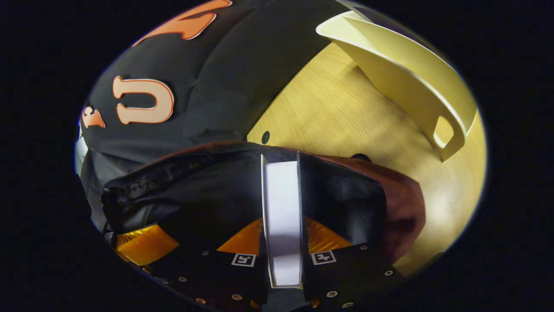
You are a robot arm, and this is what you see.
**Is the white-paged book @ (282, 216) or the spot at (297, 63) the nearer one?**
The white-paged book @ (282, 216), by the look of it.

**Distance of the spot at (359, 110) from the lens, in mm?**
Maybe 229mm.

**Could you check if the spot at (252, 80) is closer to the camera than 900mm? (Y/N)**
Y.

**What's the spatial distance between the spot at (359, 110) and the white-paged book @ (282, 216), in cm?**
Just about 26.3cm.

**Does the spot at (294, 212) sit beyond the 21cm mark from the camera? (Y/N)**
N.

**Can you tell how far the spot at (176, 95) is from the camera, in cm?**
Somewhere near 31.7cm.

